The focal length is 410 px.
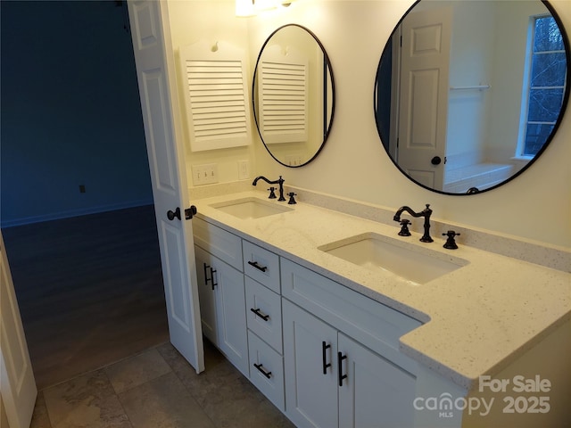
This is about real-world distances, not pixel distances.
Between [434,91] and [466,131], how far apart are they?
22cm

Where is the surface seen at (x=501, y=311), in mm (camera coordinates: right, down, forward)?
(587, 265, 1100)

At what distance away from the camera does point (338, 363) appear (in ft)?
4.68

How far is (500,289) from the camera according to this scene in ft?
4.01

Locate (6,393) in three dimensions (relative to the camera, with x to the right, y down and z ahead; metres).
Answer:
(-1.17, 0.75, 1.70)

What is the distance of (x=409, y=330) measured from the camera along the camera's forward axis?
3.77 feet

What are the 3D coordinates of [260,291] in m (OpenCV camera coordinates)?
(-0.11, 0.35, 1.83)

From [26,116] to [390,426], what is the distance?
5665mm

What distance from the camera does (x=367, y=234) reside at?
5.81 ft

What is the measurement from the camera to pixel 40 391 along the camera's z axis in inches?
85.0

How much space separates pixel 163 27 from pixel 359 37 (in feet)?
2.85

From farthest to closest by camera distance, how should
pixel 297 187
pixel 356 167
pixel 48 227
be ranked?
pixel 48 227
pixel 297 187
pixel 356 167

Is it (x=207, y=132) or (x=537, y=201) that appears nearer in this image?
(x=537, y=201)

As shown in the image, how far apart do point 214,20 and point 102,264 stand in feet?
8.56

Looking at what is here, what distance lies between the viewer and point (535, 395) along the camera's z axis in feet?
3.74

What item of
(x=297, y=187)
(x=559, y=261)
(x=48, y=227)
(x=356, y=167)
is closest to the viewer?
(x=559, y=261)

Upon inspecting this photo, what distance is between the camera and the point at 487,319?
3.49 ft

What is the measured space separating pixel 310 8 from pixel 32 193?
4.85m

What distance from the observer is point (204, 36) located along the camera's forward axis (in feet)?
7.68

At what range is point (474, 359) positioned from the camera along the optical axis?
0.90 metres

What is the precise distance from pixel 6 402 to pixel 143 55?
1676 mm

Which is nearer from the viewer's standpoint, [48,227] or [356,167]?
[356,167]

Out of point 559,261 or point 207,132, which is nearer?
point 559,261
